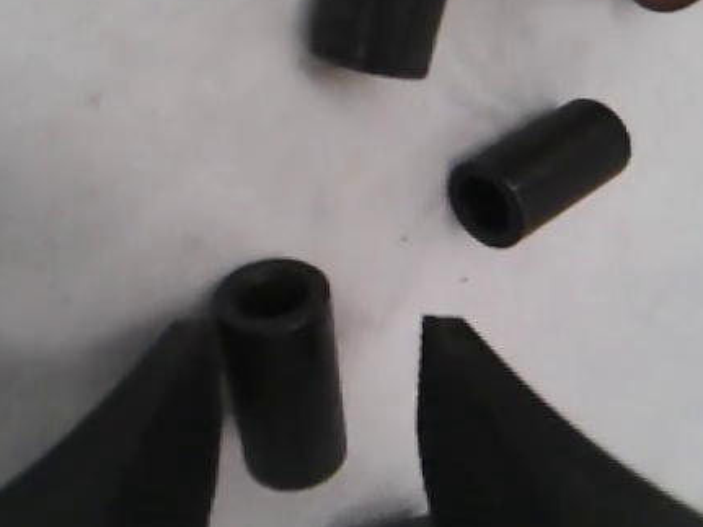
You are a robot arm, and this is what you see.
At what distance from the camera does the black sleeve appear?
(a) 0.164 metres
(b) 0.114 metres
(b)
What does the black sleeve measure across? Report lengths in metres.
0.017 metres
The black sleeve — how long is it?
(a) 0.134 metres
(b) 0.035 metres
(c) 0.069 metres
(b)
